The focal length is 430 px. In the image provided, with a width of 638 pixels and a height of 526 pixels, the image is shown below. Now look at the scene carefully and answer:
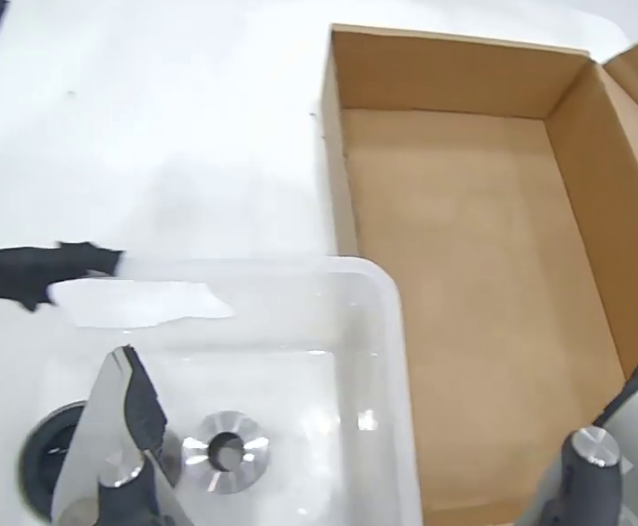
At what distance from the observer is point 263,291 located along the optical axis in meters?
0.206

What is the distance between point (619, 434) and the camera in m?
0.073

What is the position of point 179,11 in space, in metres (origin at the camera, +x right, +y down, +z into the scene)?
(-0.117, -0.208, 0.397)

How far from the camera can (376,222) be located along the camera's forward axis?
1.038 ft

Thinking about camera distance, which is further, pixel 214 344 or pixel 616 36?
pixel 616 36

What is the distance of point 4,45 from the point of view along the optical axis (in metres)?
0.363

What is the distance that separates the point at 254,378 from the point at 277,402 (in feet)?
0.068

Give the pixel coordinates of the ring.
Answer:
[39,466]

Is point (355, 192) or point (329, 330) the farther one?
point (355, 192)

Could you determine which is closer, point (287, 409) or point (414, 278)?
point (287, 409)

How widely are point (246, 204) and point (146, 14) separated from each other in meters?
0.199

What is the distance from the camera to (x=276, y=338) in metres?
0.264

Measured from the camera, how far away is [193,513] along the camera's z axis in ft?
0.744

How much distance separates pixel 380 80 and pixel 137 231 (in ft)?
0.679

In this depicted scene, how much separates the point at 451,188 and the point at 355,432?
20.3 centimetres

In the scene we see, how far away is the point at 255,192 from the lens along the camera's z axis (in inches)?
12.71

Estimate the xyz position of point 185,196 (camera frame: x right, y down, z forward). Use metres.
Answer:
(-0.094, -0.044, 0.316)

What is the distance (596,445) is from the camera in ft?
0.234
